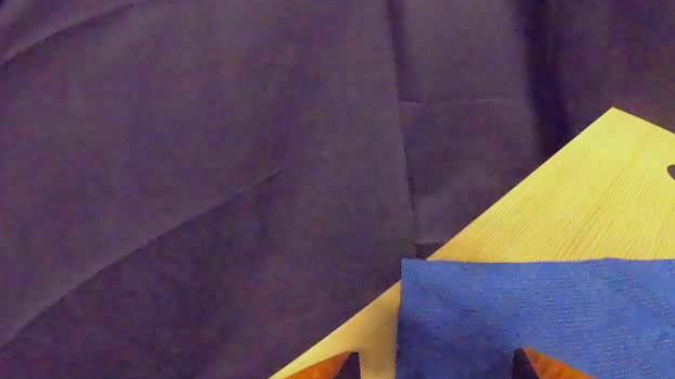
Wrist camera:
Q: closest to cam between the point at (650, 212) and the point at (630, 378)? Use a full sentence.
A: Looking at the point at (650, 212) and the point at (630, 378), what sits nearer the lens is the point at (630, 378).
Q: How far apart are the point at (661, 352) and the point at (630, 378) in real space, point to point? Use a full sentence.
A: In the real scene, the point at (661, 352) and the point at (630, 378) are separated by 0.03 metres, point to point.
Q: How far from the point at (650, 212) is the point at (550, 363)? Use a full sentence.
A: Going straight from the point at (550, 363) to the point at (650, 212) covers 0.22 metres.
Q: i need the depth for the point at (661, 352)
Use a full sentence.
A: The depth of the point at (661, 352) is 0.11 metres.
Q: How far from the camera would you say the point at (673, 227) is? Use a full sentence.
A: From where the picture was taken, the point at (673, 227) is about 0.18 metres away.
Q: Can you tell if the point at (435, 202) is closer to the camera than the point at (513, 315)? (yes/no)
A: no
